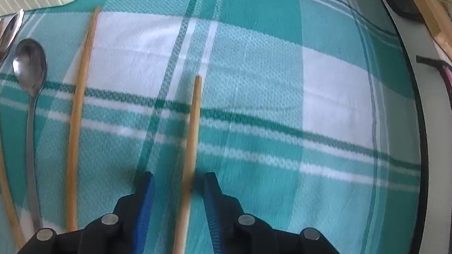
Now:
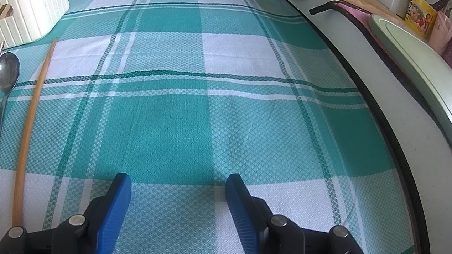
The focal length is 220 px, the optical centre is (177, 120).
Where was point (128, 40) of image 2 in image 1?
[206, 34]
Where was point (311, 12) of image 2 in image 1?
[417, 58]
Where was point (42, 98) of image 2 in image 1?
[85, 125]
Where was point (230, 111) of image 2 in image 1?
[314, 198]
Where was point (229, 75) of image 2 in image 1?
[325, 137]
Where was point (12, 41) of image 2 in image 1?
[35, 3]
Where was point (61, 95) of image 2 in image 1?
[112, 126]
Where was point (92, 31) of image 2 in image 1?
[152, 3]
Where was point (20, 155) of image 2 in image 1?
[67, 212]
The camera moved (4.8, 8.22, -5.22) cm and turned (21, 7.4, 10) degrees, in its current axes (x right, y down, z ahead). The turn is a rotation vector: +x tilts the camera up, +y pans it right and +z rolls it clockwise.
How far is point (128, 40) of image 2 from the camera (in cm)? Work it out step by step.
In image 1: (206, 34)
Lens distortion: too large to triangulate
Depth by eye ≈ 22.3 cm
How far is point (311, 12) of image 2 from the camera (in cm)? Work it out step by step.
In image 1: (417, 58)
Lens distortion: too large to triangulate
Depth by eye ≈ 21.0 cm
